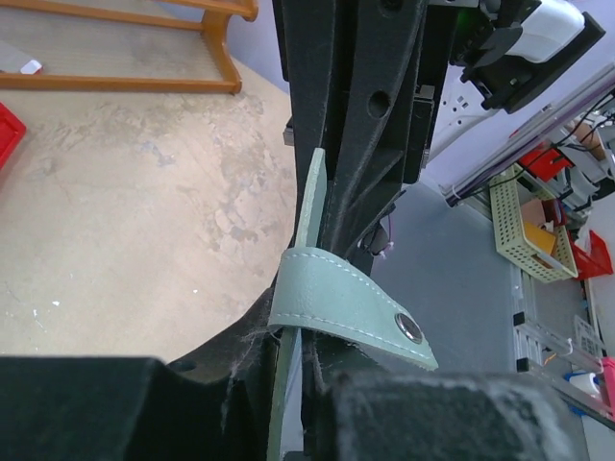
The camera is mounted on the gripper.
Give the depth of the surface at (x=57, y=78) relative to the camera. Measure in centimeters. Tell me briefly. The surface at (x=57, y=78) lies at roughly 56.3cm from the camera.
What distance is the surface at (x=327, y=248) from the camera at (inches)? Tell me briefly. The surface at (x=327, y=248) is at a depth of 5.8in.
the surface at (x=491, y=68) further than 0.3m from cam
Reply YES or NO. YES
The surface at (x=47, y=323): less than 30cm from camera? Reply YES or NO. NO
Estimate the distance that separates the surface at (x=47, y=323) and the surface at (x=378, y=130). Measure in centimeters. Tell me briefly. Measured point to point, the surface at (x=47, y=323) and the surface at (x=378, y=130) are 46.1cm apart.
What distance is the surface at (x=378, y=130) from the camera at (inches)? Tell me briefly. The distance from the camera to the surface at (x=378, y=130) is 5.5in.
